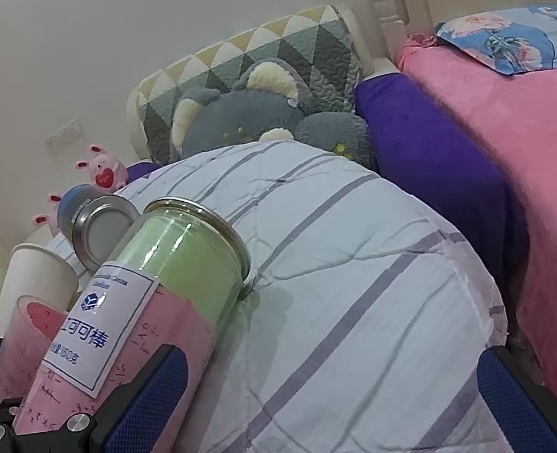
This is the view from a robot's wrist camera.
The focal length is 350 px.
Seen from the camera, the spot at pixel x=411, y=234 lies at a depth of 6.8 inches.
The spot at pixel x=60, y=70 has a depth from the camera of 41.0 inches.
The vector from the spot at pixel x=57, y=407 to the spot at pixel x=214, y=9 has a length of 44.5 inches.
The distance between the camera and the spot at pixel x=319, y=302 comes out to 6.3 inches.
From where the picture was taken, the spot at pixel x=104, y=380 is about 4.0 inches away.
